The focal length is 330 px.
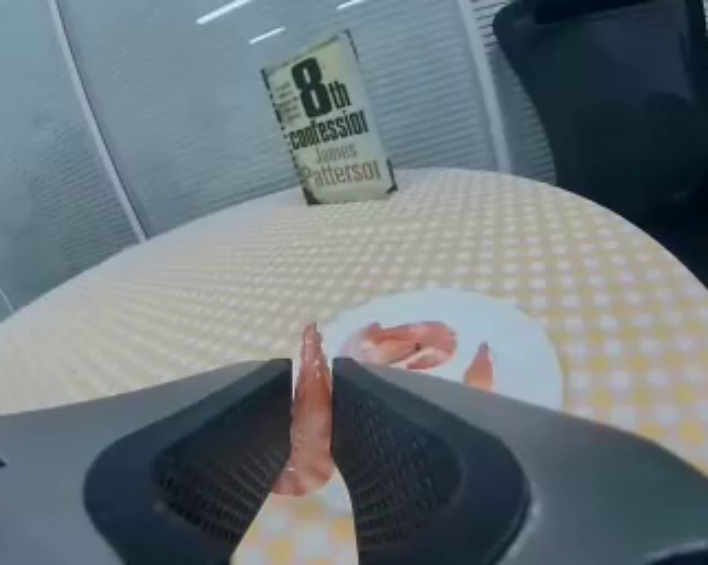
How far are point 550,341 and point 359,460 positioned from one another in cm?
13.2

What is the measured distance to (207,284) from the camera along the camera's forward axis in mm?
395

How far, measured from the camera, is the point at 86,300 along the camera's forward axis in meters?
0.473

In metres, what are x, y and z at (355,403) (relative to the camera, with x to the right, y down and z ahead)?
(0.001, 0.038, 0.105)

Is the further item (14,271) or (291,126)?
(14,271)

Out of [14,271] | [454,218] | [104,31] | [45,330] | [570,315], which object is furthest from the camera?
[14,271]

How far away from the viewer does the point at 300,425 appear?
118 mm

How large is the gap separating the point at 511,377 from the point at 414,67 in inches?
29.52

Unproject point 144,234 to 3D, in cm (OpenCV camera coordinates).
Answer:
(-66.6, -12.9, 93.1)

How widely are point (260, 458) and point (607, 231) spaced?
0.292 metres

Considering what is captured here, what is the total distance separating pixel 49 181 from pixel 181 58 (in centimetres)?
69.9

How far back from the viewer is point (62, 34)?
580 millimetres

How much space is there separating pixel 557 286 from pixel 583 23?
69.6 centimetres

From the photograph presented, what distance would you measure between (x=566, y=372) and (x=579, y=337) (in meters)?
0.027

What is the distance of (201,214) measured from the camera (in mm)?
892

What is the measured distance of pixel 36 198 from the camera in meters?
0.882

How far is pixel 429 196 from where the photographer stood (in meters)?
0.435

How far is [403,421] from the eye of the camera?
3.29 inches

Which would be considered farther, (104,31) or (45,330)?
(104,31)

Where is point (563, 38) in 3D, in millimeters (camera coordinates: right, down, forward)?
(470, -482, 534)

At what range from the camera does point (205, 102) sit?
72.0cm

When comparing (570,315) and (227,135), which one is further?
(227,135)

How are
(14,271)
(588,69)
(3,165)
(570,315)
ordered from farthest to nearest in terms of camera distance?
(14,271) → (3,165) → (588,69) → (570,315)
